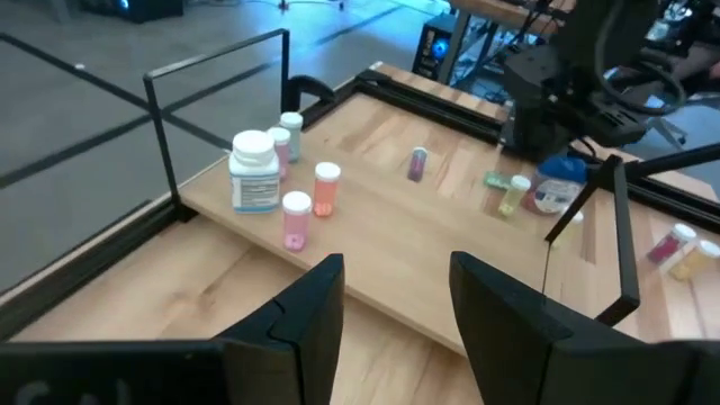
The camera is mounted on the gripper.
which way from the gripper is the white cap at pixel column 296, row 200 in the image, left or right?
left
Say right or left: where are the gripper jaws relative to the vial at pixel column 326, row 169 in the photo?
right
